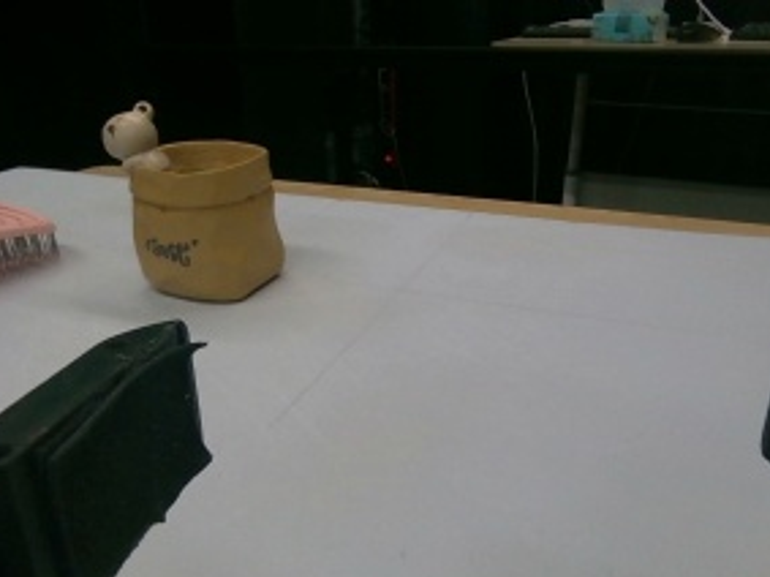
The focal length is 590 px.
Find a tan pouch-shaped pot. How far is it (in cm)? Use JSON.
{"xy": [208, 227], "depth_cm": 31.7}
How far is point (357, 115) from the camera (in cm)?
205.1
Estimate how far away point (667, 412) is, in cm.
24.5
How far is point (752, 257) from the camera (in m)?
0.380
